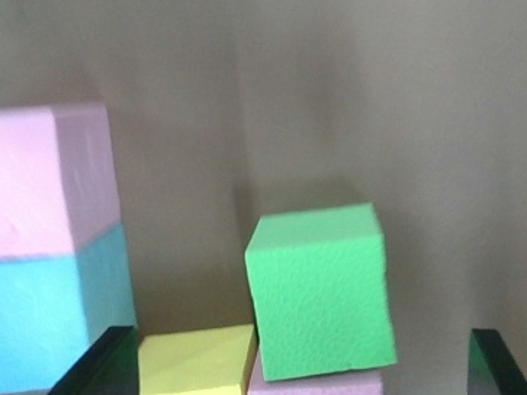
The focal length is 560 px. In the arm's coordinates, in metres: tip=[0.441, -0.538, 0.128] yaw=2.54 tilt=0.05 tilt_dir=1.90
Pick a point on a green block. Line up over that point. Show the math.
Green block: pixel (315, 262)
Spot straight below the gripper: (307, 273)
Error right in the picture ≈ 0.003 m
Error up in the picture ≈ 0.004 m
Picture right, in the arm's axes = (cos(yaw), sin(yaw)) = (cos(2.54), sin(2.54)) = (-0.824, 0.566)
Picture up, in the arm's axes = (-sin(yaw), cos(yaw)) = (-0.566, -0.824)
Move = error right × picture right + error up × picture up = 0.003 × (-0.824, 0.566) + 0.004 × (-0.566, -0.824) = (-0.005, -0.002) m
New position = tip + move = (0.441, -0.538) + (-0.005, -0.002) = (0.436, -0.540) m
Length of the move = √((-0.005)² + (-0.002)²) = 0.005 m
Lined up before moving (within 0.02 m)? 0.005 < 0.02, so yes
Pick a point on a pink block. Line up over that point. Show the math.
Pink block: pixel (19, 182)
Spot straight below the gripper: (307, 273)
Error right in the picture ≈ -0.117 m
Error up in the picture ≈ 0.042 m
Picture right, in the arm's axes = (cos(yaw), sin(yaw)) = (cos(2.54), sin(2.54)) = (-0.824, 0.566)
Picture up, in the arm's axes = (-sin(yaw), cos(yaw)) = (-0.566, -0.824)
Move = error right × picture right + error up × picture up = -0.117 × (-0.824, 0.566) + 0.042 × (-0.566, -0.824) = (0.073, -0.101) m
New position = tip + move = (0.441, -0.538) + (0.073, -0.101) = (0.514, -0.639) m
Length of the move = √(0.073² + (-0.101)²) = 0.125 m
Lined up before moving (within 0.02 m)? 0.125 ≥ 0.02, so no
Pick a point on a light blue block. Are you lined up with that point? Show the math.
Light blue block: pixel (22, 315)
Spot straight below the gripper: (307, 273)
Error right in the picture ≈ -0.121 m
Error up in the picture ≈ -0.015 m
Picture right, in the arm's axes = (cos(yaw), sin(yaw)) = (cos(2.54), sin(2.54)) = (-0.824, 0.566)
Picture up, in the arm's axes = (-sin(yaw), cos(yaw)) = (-0.566, -0.824)
Move = error right × picture right + error up × picture up = -0.121 × (-0.824, 0.566) + (-0.015) × (-0.566, -0.824) = (0.108, -0.056) m
New position = tip + move = (0.441, -0.538) + (0.108, -0.056) = (0.549, -0.594) m
Length of the move = √(0.108² + (-0.056)²) = 0.122 m
Lined up (within 0.02 m)? 0.122 ≥ 0.02, so no
